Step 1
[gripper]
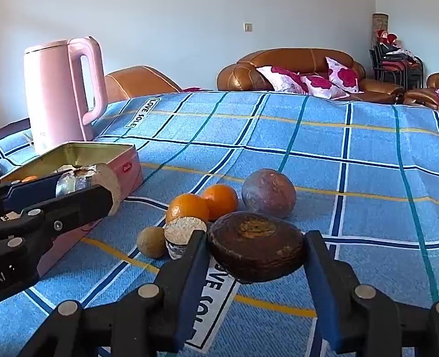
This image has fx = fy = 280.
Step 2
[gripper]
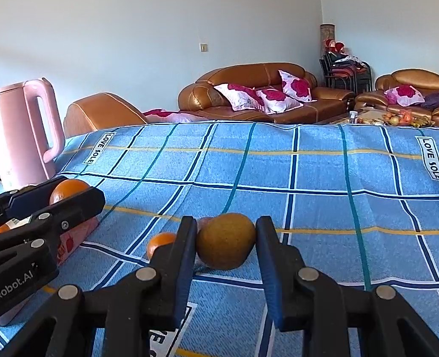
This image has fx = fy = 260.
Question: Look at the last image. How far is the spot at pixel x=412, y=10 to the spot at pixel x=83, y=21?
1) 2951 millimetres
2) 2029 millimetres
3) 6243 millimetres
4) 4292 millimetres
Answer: 4)

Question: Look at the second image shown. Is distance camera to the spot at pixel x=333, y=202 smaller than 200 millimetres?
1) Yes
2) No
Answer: 2)

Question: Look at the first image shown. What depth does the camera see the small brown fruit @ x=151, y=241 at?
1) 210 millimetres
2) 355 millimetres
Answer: 1)

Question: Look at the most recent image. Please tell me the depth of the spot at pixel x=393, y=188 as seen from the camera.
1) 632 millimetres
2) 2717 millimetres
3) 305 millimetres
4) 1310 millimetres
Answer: 3)

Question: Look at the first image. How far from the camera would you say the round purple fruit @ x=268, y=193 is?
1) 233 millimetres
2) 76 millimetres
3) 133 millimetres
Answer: 1)

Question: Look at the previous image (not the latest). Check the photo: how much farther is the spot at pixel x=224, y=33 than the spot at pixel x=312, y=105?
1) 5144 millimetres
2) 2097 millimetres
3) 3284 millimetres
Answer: 2)

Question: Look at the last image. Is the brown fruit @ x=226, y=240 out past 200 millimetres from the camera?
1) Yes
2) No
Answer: 2)

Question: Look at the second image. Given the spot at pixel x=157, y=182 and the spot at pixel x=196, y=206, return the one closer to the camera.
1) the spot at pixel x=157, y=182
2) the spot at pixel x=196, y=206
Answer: 2)

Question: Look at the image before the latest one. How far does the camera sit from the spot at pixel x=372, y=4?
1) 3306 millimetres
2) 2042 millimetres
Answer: 1)

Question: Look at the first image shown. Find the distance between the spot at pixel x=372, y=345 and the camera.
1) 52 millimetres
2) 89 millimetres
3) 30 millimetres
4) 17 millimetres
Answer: 1)

